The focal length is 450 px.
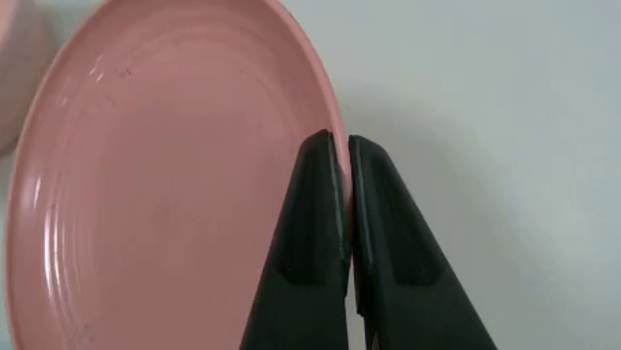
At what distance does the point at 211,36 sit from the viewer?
0.497 feet

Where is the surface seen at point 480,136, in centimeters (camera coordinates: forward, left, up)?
(25.8, -9.8, 2.2)

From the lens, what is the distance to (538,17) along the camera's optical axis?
0.29 m

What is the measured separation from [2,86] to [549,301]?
29.9cm

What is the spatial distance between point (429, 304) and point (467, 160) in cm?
19.4

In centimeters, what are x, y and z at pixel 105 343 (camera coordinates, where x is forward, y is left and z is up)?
(16.9, 7.7, -6.4)

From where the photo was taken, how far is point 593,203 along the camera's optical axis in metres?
0.24

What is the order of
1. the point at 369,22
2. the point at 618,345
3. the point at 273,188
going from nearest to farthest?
the point at 273,188, the point at 618,345, the point at 369,22

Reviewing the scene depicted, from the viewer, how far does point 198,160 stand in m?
0.16

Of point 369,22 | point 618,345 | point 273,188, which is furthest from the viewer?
point 369,22

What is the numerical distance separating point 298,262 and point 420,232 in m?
0.02

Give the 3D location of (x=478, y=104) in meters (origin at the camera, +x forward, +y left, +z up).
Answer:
(0.267, -0.101, 0.043)

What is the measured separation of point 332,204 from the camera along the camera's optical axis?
90 millimetres

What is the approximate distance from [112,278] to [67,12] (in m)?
0.25

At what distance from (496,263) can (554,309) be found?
0.03m

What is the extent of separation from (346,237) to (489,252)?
0.17 meters

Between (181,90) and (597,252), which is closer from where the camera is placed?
(181,90)

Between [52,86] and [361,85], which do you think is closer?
[52,86]

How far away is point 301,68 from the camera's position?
12.3 centimetres

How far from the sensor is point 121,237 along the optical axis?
0.17 m

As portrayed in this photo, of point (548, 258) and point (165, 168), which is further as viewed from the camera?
point (548, 258)

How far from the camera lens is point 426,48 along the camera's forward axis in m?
0.29

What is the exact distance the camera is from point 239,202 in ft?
0.48
